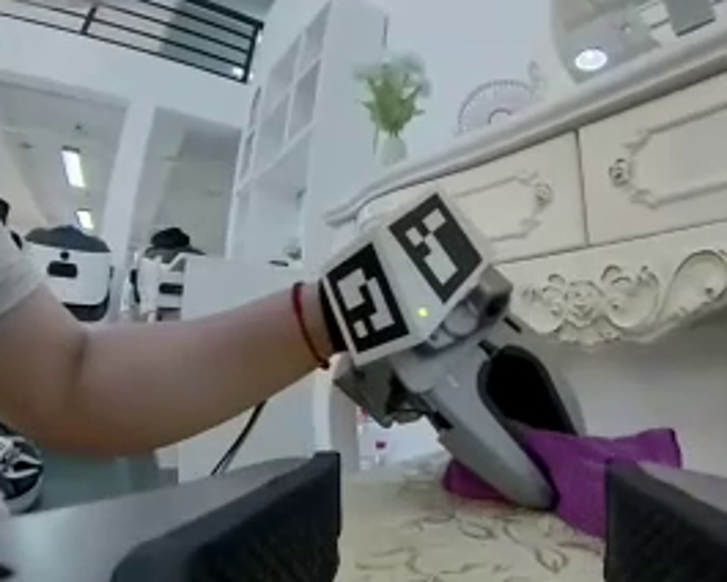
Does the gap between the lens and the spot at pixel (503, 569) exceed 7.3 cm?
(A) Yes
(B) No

A

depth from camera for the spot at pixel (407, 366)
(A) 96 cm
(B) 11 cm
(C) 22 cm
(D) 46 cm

C

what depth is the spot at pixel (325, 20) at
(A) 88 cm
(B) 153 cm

B

